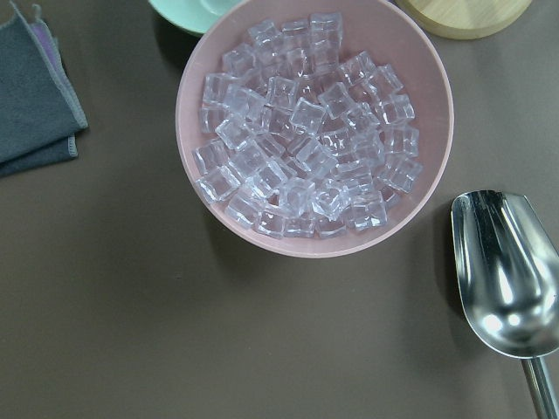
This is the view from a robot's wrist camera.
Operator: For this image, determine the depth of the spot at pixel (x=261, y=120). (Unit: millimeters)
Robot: 338 millimeters
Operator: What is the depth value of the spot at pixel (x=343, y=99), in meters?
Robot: 0.348 meters
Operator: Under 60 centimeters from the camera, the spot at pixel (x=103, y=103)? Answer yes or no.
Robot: yes
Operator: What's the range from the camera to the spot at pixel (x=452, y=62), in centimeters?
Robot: 38.8 centimeters
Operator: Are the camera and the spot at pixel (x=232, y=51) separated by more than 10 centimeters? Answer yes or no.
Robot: yes
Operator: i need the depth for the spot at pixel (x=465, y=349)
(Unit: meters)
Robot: 0.386 meters
